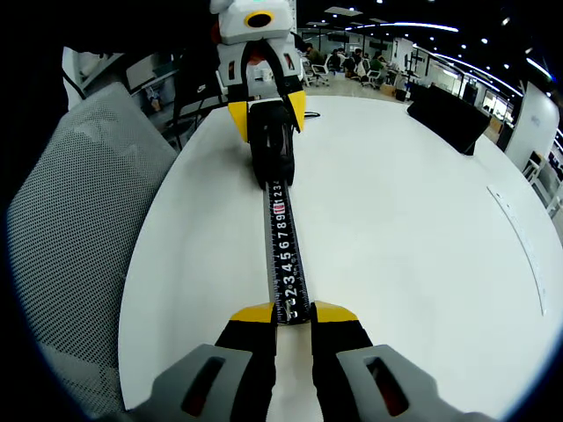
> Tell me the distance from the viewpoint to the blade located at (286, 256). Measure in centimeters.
14.1
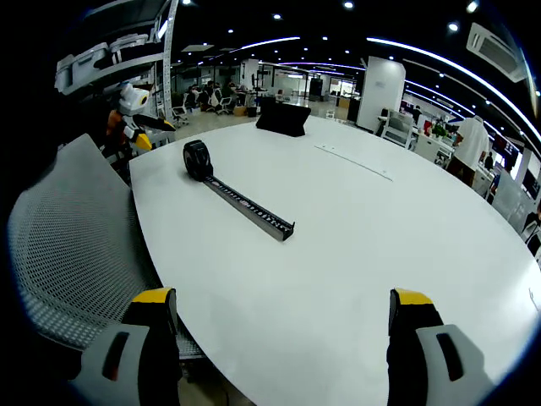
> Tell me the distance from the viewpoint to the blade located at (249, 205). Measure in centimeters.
31.2
